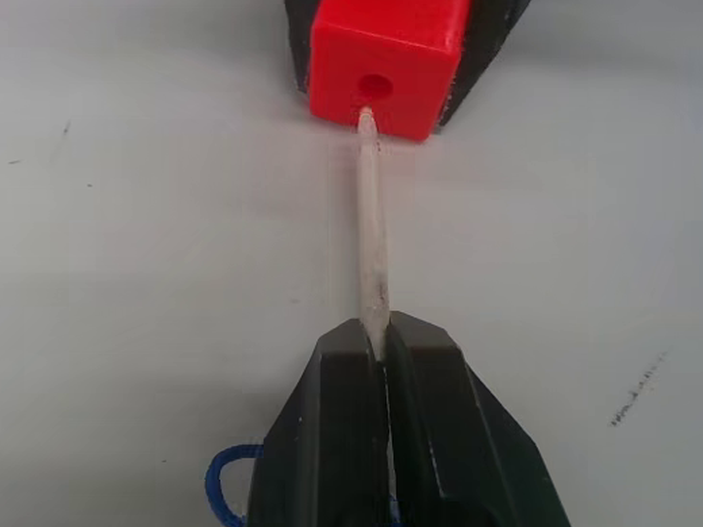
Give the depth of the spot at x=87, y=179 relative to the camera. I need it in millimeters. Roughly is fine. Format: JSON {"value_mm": 117}
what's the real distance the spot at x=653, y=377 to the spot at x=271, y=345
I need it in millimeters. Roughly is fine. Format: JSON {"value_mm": 78}
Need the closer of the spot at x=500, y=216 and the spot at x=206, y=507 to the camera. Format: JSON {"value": "spot at x=206, y=507"}
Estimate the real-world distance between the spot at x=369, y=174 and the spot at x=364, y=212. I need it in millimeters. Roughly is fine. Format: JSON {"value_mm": 9}
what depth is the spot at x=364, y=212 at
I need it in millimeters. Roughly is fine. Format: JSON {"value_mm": 112}
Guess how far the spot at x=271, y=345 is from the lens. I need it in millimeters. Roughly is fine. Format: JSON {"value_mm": 103}
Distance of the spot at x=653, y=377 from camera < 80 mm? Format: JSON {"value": false}
